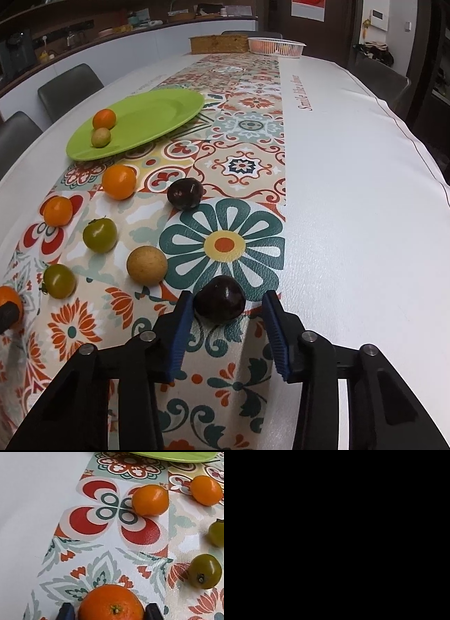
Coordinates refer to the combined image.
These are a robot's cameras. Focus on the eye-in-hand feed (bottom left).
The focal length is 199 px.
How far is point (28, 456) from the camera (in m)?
0.23
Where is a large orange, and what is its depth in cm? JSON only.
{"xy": [112, 619], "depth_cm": 10.3}
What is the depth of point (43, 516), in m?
0.18
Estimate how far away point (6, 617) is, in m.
0.13
